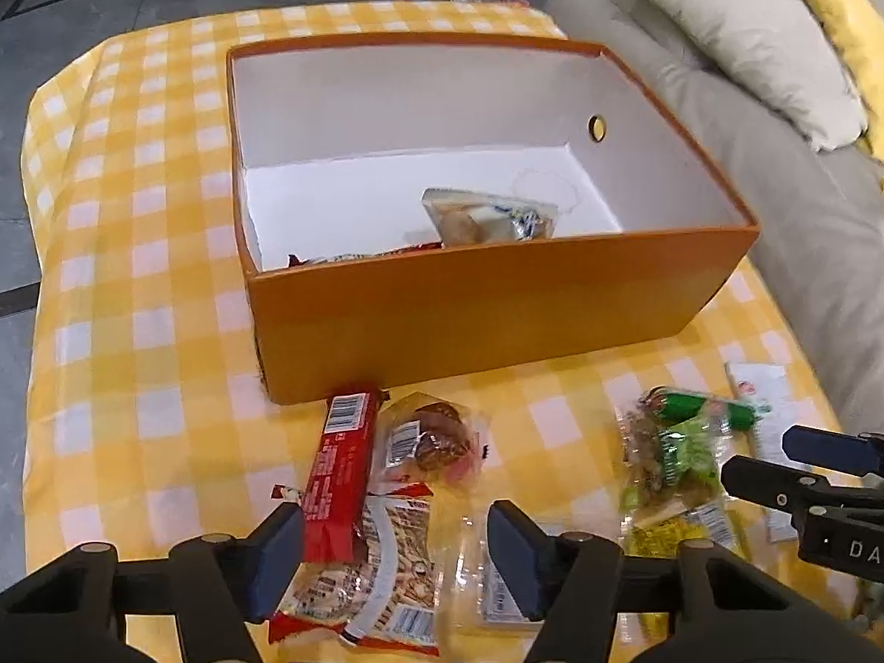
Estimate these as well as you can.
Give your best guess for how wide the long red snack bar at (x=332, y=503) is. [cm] 2.6 cm
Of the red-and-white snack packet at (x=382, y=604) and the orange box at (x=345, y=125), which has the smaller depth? the red-and-white snack packet
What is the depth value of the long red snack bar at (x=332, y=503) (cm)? 23.0 cm
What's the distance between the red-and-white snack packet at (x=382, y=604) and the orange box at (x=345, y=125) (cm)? 34.0 cm
